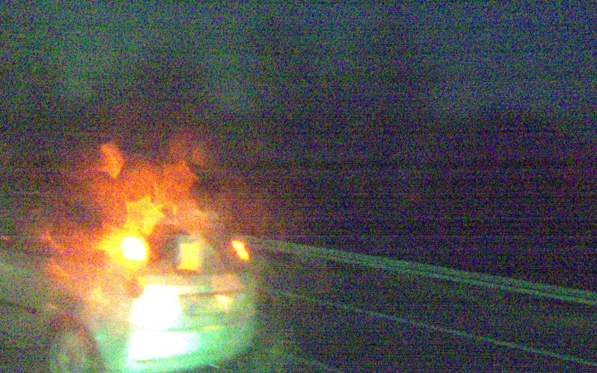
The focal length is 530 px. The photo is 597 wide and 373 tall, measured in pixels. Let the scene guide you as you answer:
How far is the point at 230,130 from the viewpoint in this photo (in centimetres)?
2240

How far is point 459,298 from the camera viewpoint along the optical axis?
13.0 metres

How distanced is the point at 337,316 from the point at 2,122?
3160 cm

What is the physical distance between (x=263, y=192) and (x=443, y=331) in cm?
1574

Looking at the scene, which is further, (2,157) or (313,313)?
(2,157)

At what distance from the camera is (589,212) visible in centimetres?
1713

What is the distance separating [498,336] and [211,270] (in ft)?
22.2

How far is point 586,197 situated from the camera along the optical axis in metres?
18.0

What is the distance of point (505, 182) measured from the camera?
17.3 meters

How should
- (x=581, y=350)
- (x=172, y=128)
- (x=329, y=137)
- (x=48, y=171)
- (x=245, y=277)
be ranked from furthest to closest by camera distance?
(x=48, y=171) > (x=172, y=128) > (x=329, y=137) > (x=581, y=350) > (x=245, y=277)

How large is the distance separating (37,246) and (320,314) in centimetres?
508

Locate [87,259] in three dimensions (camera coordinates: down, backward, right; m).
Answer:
(0.50, -3.82, -1.49)

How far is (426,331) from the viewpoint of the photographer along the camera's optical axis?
8292 millimetres

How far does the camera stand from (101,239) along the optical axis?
3914 millimetres

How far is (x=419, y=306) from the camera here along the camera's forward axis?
35.4 ft

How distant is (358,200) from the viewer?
82.0 ft

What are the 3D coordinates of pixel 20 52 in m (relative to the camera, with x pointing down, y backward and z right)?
(-7.45, -32.11, -16.09)

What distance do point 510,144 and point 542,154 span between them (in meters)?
1.02

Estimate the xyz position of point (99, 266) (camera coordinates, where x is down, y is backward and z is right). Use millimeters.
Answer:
(549, -3808, -1402)

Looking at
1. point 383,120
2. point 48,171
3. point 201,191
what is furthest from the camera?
point 48,171

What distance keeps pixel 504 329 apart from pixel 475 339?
182 centimetres

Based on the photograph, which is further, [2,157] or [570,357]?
[2,157]

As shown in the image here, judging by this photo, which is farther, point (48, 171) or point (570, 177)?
point (48, 171)
